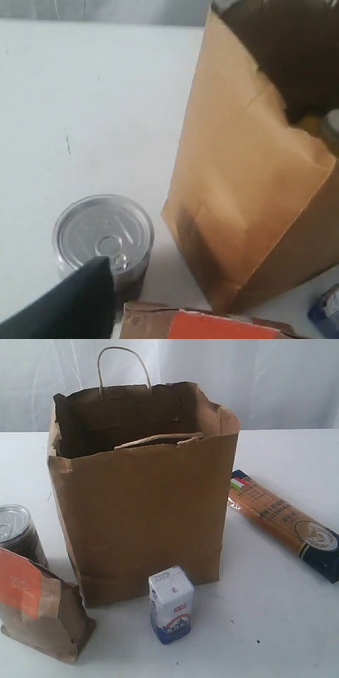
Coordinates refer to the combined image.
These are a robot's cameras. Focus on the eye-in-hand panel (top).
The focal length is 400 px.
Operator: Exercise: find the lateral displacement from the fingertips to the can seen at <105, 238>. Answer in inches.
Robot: Roughly 3.7 in to the left.
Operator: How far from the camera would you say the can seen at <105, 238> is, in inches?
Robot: I'd estimate 12.2 in.
